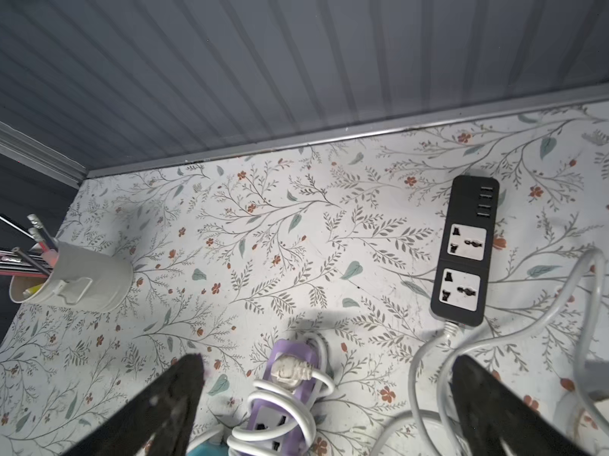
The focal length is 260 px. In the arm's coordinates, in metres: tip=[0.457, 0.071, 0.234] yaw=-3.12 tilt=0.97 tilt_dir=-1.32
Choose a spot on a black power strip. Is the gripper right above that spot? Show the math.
Black power strip: pixel (463, 266)
Where the gripper would land: (392, 367)
Offset right in the picture: about 0.085 m
Offset up in the picture: about 0.089 m
Picture right, in the arm's axes = (cos(yaw), sin(yaw)) = (cos(-3.12), sin(-3.12)) = (-1.000, -0.022)
Picture up, in the arm's axes = (-sin(yaw), cos(yaw)) = (0.022, -1.000)
Move = offset right * picture right + offset up * picture up = 0.085 * (-1.000, -0.022) + 0.089 * (0.022, -1.000) = (-0.083, -0.091) m
New position = tip + move = (0.457, 0.071) + (-0.083, -0.091) = (0.374, -0.020) m
Distance to move = sqrt((-0.083)^2 + (-0.091)^2) = 0.123 m
Lined up (within 0.02 m)? 0.123 >= 0.02, so no
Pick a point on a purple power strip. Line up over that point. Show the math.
Purple power strip: pixel (285, 349)
Where the gripper would land: (392, 367)
Offset right in the picture: about -0.114 m
Offset up in the picture: about 0.015 m
Picture right, in the arm's axes = (cos(yaw), sin(yaw)) = (cos(-3.12), sin(-3.12)) = (-1.000, -0.022)
Picture up, in the arm's axes = (-sin(yaw), cos(yaw)) = (0.022, -1.000)
Move = offset right * picture right + offset up * picture up = -0.114 * (-1.000, -0.022) + 0.015 * (0.022, -1.000) = (0.114, -0.012) m
New position = tip + move = (0.457, 0.071) + (0.114, -0.012) = (0.571, 0.059) m
Distance to move = sqrt(0.114^2 + (-0.012)^2) = 0.115 m
Lined up before moving (within 0.02 m)? 0.115 >= 0.02, so no
